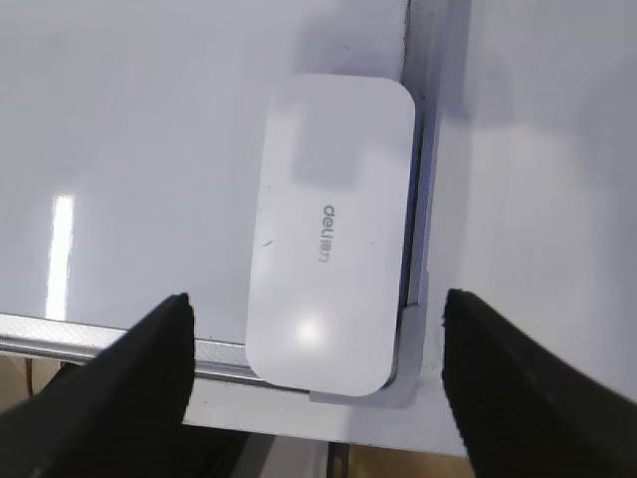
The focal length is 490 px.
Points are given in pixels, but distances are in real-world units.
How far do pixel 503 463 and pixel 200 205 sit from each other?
7.35 inches

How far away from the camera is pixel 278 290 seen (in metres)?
0.211

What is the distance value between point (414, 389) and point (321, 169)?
11.7 cm

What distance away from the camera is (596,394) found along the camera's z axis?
0.248 feet

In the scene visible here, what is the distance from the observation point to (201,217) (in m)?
0.242

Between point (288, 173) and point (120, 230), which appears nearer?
point (288, 173)

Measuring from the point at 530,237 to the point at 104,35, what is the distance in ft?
0.755

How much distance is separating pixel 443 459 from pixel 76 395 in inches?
8.52

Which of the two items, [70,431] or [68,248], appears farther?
[68,248]

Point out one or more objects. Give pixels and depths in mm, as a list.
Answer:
- blackboard (139, 150): 244 mm
- eraser (328, 234): 209 mm

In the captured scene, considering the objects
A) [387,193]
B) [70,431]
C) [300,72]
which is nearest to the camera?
[70,431]

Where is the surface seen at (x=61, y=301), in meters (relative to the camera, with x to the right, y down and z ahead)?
(-0.132, 0.041, 0.250)

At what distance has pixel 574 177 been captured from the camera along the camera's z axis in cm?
22.9

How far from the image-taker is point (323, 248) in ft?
0.686

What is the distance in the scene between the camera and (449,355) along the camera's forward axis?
11.4 cm

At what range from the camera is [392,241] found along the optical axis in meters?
0.206

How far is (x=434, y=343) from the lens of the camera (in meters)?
0.235

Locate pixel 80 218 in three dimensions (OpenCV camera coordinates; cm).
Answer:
(-12.1, -0.1, 24.8)
